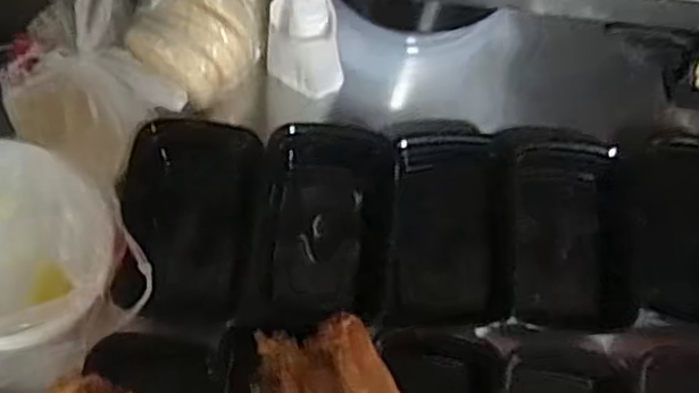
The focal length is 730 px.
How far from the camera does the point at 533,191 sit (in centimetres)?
83.1

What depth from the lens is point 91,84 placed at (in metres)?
0.750

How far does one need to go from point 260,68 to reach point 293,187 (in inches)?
6.93

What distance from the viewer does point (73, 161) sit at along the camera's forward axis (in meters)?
0.750

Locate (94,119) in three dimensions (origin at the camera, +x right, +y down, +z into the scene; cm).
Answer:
(-26.8, -8.0, 75.3)

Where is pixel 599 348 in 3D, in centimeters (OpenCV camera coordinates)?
(26.6, 16.7, 82.0)

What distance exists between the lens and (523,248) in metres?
0.816

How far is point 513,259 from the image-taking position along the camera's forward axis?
2.651 feet

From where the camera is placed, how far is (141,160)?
86.1 centimetres

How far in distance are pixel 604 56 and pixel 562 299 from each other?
295 mm

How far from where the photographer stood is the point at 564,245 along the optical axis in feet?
2.736

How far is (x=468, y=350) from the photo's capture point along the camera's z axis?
789mm

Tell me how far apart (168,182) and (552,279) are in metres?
0.454

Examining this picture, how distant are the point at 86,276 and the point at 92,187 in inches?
3.22

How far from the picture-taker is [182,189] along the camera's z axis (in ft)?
2.875

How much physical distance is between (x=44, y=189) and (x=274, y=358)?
0.862 ft

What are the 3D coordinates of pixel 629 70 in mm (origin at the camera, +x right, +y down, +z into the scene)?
(319, -142, 918)

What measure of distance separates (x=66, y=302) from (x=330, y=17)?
391 mm
